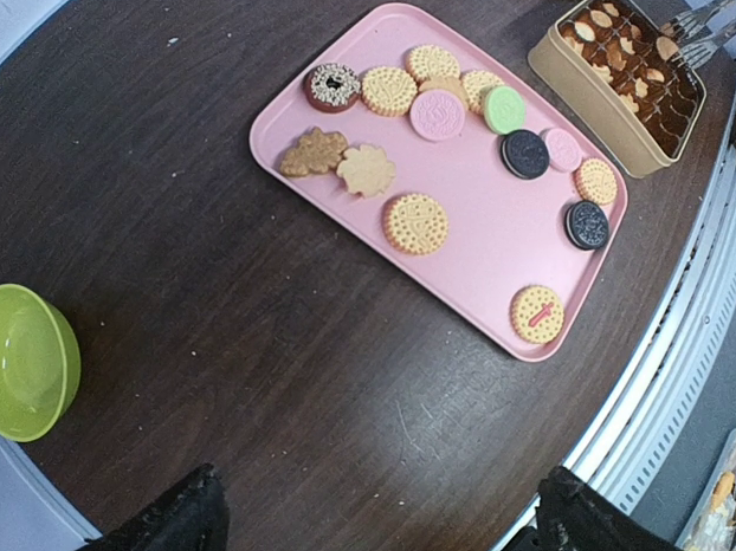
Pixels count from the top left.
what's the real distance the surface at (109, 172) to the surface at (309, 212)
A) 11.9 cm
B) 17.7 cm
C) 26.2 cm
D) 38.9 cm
B)
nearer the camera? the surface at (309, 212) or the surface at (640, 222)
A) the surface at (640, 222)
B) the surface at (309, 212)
B)
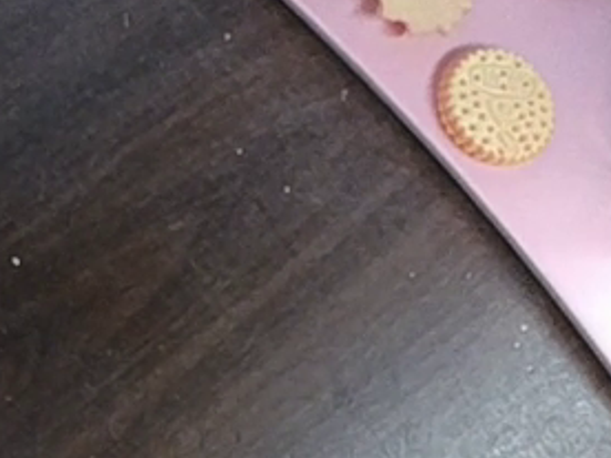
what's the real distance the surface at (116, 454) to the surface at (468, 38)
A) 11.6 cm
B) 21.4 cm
B)
